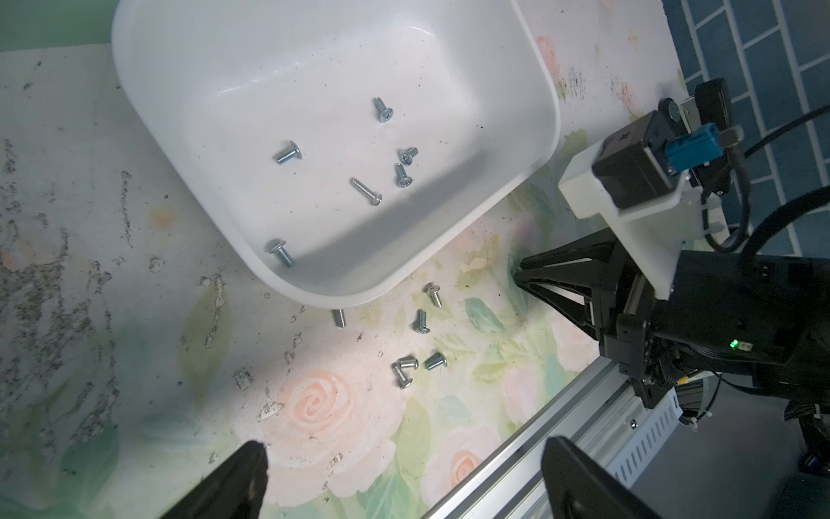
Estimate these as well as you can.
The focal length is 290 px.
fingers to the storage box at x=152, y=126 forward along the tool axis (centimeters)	6.6
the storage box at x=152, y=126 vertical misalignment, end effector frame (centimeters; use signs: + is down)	-8.6
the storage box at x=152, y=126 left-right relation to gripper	left
